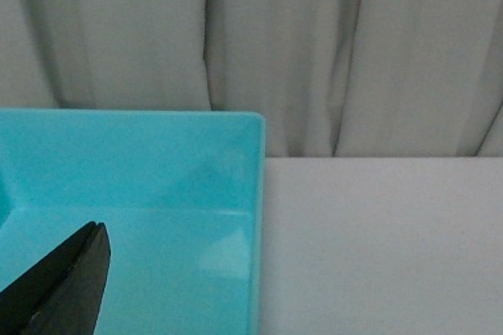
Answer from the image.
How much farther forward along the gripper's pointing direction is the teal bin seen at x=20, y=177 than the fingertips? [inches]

Around 11.9 in

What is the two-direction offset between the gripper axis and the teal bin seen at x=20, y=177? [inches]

8.9 in to the left / 8.4 in down

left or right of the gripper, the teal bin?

Left

